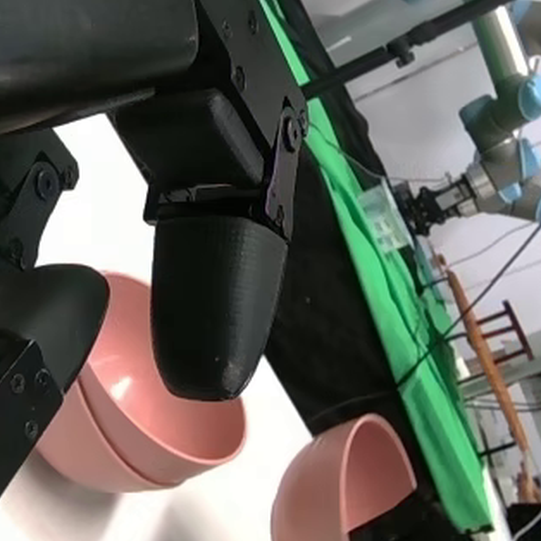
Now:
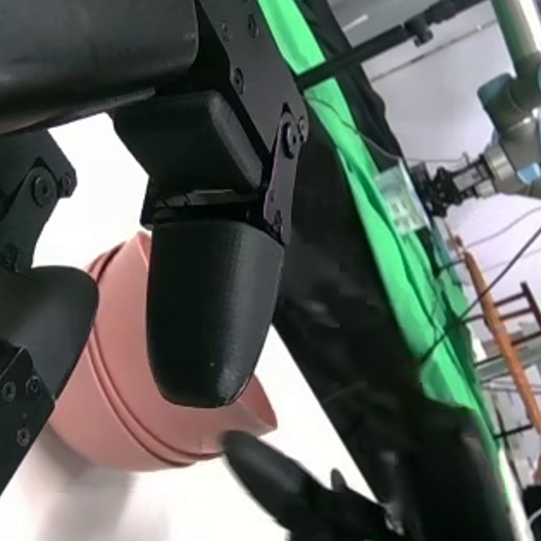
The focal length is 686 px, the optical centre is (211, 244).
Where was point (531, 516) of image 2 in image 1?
[515, 534]
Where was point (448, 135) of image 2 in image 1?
[431, 155]
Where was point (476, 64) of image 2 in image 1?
[457, 85]
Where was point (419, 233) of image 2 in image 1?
[402, 251]
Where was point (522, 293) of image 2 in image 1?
[505, 312]
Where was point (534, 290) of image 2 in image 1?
[516, 308]
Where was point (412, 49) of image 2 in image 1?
[395, 70]
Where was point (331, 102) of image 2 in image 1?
[315, 122]
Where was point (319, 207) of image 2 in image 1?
[303, 225]
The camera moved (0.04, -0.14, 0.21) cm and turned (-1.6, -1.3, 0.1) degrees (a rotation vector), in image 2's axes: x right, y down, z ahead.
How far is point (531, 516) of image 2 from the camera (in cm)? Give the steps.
In image 1: (515, 534)
Lens distortion: small
With the camera's turn undone = (515, 534) rotated by (1.6, 1.3, -0.1) degrees = (531, 514)
Disparity in y = 514 − 516 = -2 px, too small to triangulate
Depth by eye ≈ 155.6 cm
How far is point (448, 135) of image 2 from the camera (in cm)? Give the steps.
In image 1: (431, 155)
Lens distortion: small
With the camera's turn undone = (431, 155) rotated by (1.6, 1.3, -0.1) degrees = (449, 134)
Disparity in x = 449 − 448 = 1 px, too small to triangulate
Depth by eye ≈ 215.6 cm
